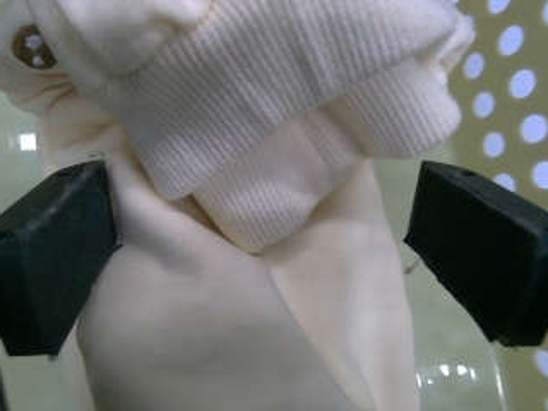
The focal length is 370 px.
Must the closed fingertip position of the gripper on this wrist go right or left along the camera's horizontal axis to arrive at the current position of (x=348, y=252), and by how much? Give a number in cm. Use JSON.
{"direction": "right", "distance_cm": 2.7}

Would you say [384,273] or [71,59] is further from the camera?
[384,273]

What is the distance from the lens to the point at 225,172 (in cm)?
9.4

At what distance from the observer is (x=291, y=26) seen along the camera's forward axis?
0.247 ft

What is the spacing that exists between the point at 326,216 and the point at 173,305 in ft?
0.181

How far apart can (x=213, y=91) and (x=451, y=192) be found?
0.059m

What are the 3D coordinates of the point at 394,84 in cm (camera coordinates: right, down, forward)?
(2.7, -2.7, 8.5)

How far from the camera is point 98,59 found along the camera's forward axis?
0.081 metres

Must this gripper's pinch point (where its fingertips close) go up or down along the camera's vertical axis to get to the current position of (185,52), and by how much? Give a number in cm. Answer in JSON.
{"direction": "up", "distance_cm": 2.8}

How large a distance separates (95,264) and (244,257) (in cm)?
3.8

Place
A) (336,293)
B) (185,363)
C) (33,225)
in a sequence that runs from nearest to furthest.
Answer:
(33,225), (185,363), (336,293)

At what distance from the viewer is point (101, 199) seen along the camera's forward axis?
9.1 centimetres

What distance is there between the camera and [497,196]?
83 mm

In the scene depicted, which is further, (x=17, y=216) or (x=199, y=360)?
(x=199, y=360)

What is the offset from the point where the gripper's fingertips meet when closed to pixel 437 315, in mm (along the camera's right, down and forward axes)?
(79, 55, 69)

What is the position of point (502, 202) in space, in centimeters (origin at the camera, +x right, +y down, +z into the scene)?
(4.7, -0.1, 8.0)

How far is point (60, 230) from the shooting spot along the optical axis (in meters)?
0.072

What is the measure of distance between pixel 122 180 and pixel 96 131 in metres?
0.027

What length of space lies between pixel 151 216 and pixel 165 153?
1.7 cm

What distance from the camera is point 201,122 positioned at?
0.283 feet

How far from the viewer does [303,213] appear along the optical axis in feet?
0.338

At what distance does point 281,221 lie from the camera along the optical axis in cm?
10.1

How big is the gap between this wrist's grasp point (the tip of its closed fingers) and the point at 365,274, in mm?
41

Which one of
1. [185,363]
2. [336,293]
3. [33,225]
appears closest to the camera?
[33,225]

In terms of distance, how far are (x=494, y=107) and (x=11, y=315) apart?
236 mm

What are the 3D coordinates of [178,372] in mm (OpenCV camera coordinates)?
(-22, 39, 85)
